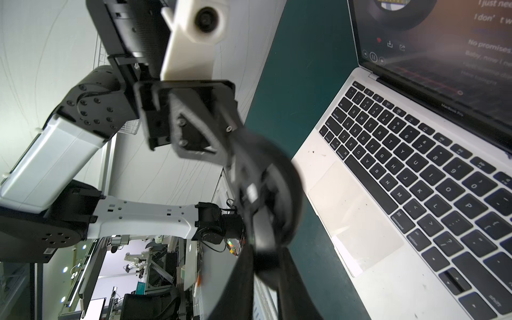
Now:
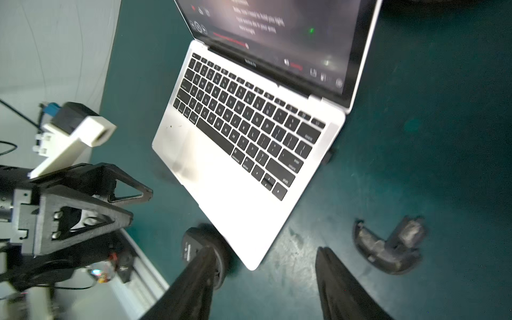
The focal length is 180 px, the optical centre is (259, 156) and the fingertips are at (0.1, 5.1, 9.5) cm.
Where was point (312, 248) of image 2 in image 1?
out of view
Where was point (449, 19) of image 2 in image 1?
out of view
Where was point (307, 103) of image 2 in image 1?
out of view
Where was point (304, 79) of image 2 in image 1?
out of view
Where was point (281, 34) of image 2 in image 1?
out of view
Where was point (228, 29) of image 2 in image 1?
[435, 69]
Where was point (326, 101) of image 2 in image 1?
out of view
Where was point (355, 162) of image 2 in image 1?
out of view
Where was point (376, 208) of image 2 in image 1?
out of view
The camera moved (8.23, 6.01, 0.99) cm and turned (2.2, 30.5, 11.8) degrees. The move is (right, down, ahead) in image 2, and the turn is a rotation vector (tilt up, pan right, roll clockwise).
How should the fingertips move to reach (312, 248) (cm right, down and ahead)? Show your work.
In image 1: out of view, so can't triangulate
Depth ≈ 20.5 cm
Right of the camera ≈ 6.0 cm
Down from the camera ≈ 9.8 cm
Offset = (right, down, depth) − fingertips = (6.0, 9.8, 20.5) − (0.1, 5.1, 9.5) = (5.9, 4.7, 11.0) cm
Between the fingers? no
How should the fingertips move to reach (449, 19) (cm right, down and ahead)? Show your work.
In image 1: out of view, so can't triangulate
Depth ≈ 16.6 cm
Right of the camera ≈ 17.7 cm
Down from the camera ≈ -11.9 cm
Offset = (right, down, depth) − fingertips = (17.7, -11.9, 16.6) − (0.1, 5.1, 9.5) = (17.6, -17.0, 7.1) cm
Between the fingers? no
